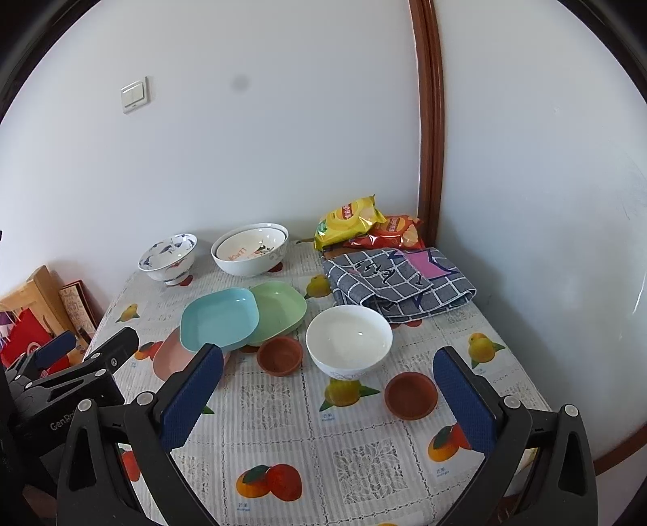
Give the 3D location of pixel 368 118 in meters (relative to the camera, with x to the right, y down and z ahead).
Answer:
(0.108, -0.429, 0.575)

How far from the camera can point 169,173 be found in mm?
543

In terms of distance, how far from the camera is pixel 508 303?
47.5cm

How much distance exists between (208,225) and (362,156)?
480 millimetres

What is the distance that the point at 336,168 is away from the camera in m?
0.65

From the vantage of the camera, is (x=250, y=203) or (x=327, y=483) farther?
(x=250, y=203)

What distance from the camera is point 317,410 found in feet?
1.01

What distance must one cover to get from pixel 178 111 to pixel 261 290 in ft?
1.73

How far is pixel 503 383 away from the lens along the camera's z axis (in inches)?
11.56

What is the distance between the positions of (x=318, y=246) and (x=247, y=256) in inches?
7.48

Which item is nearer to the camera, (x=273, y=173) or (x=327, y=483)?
(x=327, y=483)

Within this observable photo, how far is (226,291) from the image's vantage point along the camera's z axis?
1.436 ft

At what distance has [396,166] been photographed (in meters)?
0.67

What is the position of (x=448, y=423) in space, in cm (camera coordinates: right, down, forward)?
(16.3, 20.1, 26.7)

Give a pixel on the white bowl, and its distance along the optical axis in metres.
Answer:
[348,337], 0.386 metres

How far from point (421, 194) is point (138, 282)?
90.9 cm

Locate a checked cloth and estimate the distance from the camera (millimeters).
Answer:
[400, 283], 474 millimeters

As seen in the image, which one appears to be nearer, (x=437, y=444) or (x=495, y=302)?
(x=437, y=444)

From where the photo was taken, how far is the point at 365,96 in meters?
0.54
